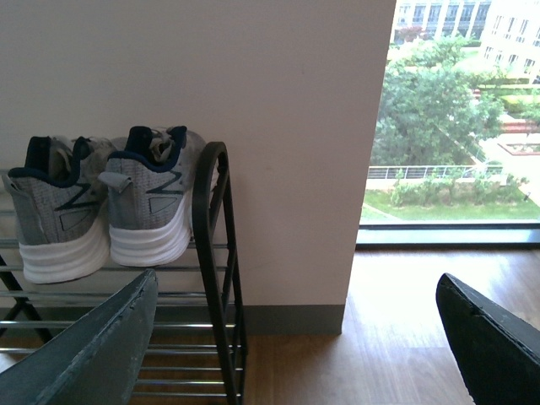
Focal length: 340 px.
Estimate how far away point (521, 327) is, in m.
0.074
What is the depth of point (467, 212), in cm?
109.6
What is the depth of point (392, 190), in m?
1.040
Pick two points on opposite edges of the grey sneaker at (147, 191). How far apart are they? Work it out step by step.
Physical span: about 14.4 cm
Endpoints: (135, 266), (157, 129)
Apparent span = sqrt((157 - 135)^2 + (266 - 129)^2) = 139 px
